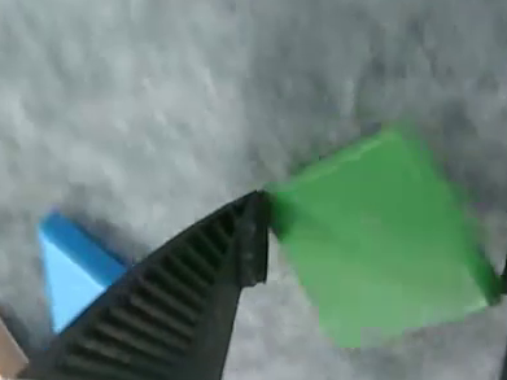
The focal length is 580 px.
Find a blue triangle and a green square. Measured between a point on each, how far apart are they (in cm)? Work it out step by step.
Blue triangle: pixel (74, 263), depth ≈ 12.5 cm
Green square: pixel (383, 236), depth ≈ 12.0 cm
Gap across the image ≈ 6.6 cm
Depth gap = 12.5 − 12.0 = 0.5 cm
Total distance = √(gap across the image² + depth gap²) = √(6.6² + 0.5²) = 6.6 cm
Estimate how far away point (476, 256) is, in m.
0.12
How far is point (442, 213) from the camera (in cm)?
11.6
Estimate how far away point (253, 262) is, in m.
0.11
